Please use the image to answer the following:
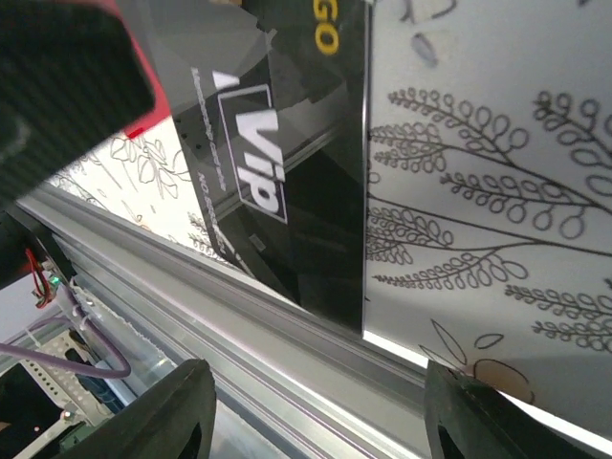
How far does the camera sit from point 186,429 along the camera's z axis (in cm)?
7.9

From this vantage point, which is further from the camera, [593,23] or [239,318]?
[239,318]

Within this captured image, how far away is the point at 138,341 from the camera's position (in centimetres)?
29.3

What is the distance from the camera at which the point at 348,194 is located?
2.82 inches

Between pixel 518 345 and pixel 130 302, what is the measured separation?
0.238 meters

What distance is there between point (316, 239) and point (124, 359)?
1.226ft

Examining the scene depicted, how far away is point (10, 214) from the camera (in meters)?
0.363

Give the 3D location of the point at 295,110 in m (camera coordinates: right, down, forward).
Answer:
(-0.002, -0.020, 0.069)

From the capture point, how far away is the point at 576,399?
61 mm

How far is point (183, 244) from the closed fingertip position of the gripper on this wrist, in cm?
7.3

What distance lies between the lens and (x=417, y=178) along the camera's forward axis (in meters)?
0.060

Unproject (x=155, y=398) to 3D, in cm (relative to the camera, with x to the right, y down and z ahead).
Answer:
(-2.6, 3.0, 7.2)

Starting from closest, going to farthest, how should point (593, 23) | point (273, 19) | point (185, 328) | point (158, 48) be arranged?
point (593, 23) → point (273, 19) → point (158, 48) → point (185, 328)

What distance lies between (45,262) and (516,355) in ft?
1.404

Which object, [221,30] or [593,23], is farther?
[221,30]

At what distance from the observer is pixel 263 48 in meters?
0.067

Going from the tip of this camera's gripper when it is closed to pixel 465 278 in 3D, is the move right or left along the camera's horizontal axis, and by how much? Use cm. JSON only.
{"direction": "right", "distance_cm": 2.1}

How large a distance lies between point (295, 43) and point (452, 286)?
4.5cm

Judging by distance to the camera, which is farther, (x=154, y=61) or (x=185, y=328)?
(x=185, y=328)

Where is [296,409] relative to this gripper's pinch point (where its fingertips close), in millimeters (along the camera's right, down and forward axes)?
(-8, 29, 50)

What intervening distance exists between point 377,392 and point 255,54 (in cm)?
9.2

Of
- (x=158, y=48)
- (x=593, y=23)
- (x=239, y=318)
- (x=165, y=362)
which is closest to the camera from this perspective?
(x=593, y=23)

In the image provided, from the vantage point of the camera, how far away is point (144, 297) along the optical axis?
223 mm

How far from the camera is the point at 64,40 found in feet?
0.139

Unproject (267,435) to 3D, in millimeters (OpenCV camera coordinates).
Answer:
(-17, 93, 185)

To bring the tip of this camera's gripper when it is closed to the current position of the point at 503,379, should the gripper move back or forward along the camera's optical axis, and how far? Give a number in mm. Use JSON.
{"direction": "back", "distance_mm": 25}

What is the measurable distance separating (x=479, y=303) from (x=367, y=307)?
1.06 inches
